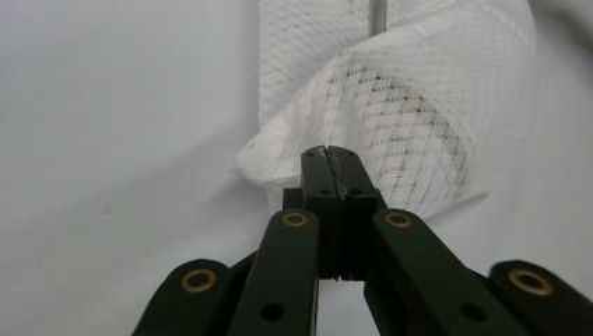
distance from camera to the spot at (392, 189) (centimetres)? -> 15 cm
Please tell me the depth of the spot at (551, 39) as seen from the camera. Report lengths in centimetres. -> 30 cm
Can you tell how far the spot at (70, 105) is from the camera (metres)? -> 0.13 m
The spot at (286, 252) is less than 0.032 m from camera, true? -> No
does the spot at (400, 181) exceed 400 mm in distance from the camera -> No
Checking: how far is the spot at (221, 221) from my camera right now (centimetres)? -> 13 cm
